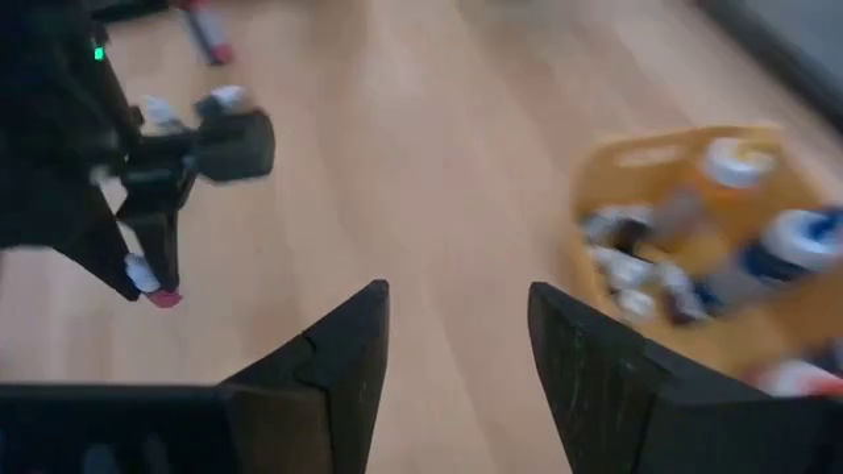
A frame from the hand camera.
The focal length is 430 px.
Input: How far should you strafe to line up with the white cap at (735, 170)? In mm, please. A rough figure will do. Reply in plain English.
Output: The left/right gap between the gripper fingers and the white cap at (735, 170) measures 173 mm to the right.
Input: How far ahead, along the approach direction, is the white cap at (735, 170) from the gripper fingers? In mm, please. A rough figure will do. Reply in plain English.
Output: The fingertips would draw level with the white cap at (735, 170) after a forward move of 149 mm.
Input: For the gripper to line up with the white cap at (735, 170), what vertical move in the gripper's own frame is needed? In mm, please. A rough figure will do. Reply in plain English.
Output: In the gripper's frame, the white cap at (735, 170) sits relative to its pointing line, up or down, at 4 mm up.
